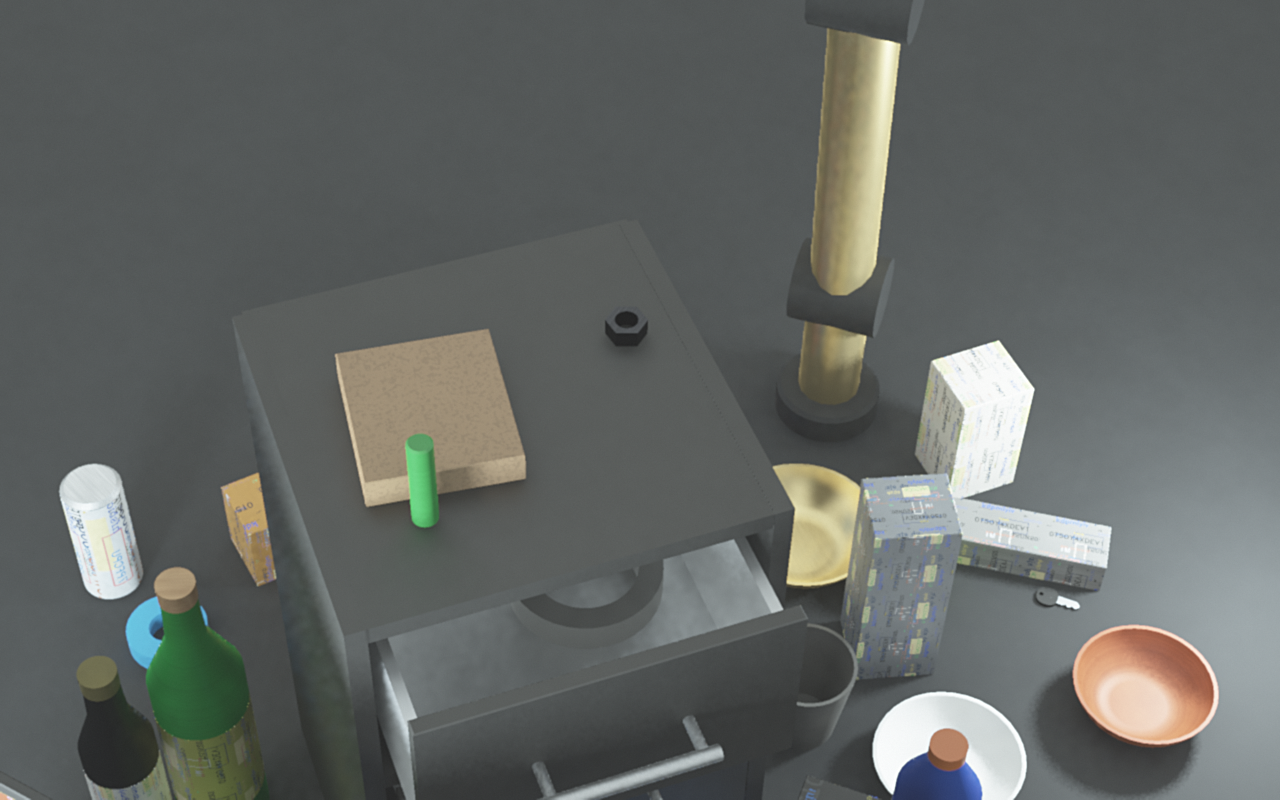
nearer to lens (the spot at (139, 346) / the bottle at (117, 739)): bottle at (117, 739)
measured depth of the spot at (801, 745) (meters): 1.9
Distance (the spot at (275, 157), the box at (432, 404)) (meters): 1.0
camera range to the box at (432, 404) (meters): 1.4
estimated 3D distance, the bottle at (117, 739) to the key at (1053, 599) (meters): 0.8
